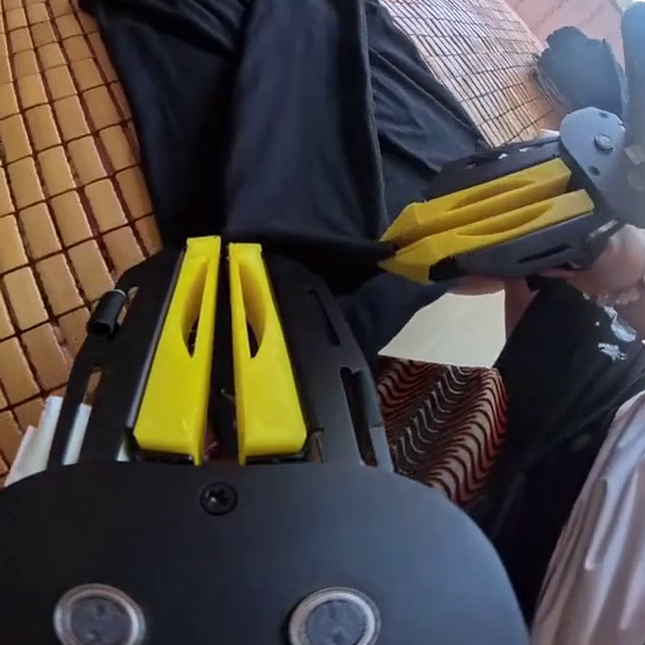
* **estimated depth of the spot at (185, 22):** 167 mm
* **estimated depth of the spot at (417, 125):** 282 mm
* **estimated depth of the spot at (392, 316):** 247 mm
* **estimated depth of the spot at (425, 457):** 317 mm
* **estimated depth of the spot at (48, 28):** 127 mm
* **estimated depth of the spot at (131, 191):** 167 mm
